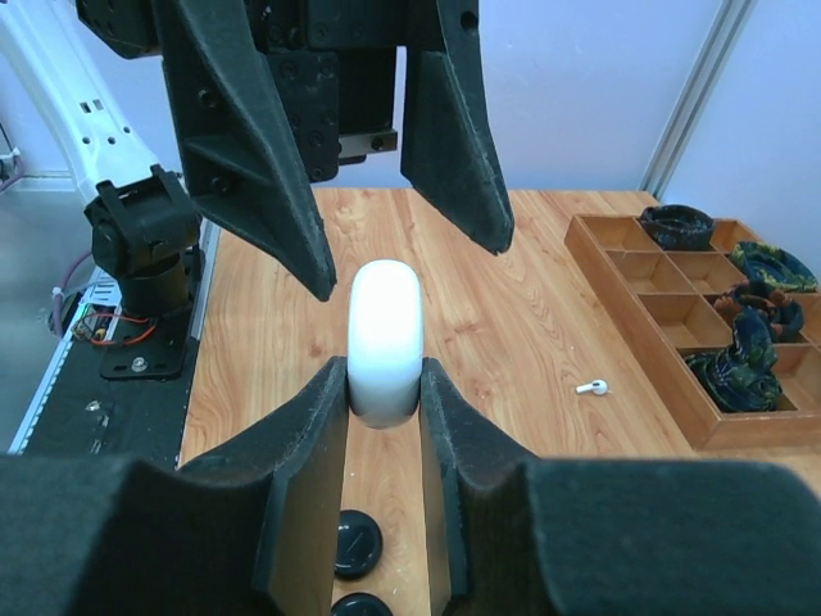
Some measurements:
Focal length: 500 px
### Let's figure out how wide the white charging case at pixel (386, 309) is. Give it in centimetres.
2.0 centimetres

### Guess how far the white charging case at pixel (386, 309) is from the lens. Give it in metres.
0.129 metres

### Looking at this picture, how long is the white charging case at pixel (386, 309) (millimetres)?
46 millimetres

